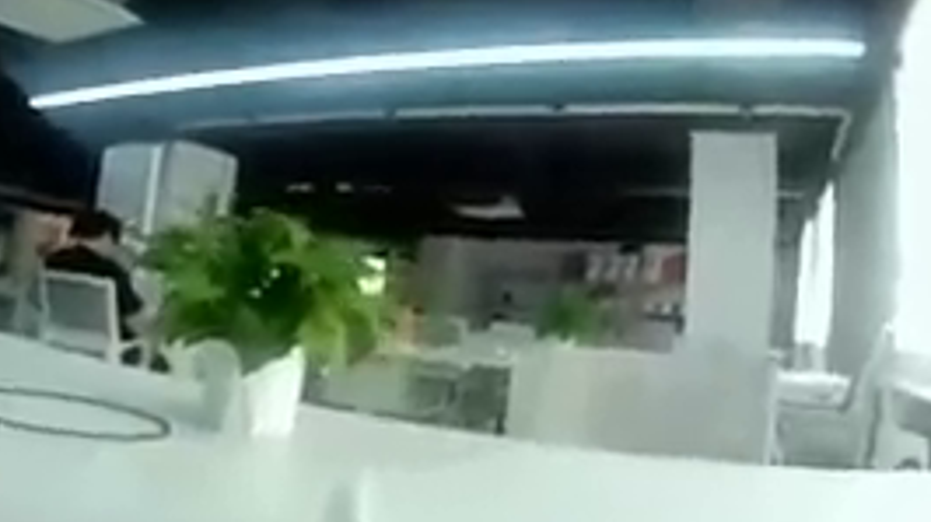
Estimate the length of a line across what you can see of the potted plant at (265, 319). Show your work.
Actual span ≈ 27.0 cm
Edges: (179, 345), (367, 289)
Span in pixels = sqrt((367 - 179)^2 + (345 - 289)^2) = 196 px
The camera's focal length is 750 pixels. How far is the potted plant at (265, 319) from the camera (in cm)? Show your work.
Depth = focal length * actual span / span in pixels = 750 * 27.0 / 196 = 103.3 cm
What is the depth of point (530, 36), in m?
3.980
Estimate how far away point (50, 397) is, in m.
1.061
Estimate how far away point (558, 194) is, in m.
5.335
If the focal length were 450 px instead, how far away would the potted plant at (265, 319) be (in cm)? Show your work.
Depth = focal length * actual span / span in pixels = 450 * 27.0 / 196 = 62.0 cm
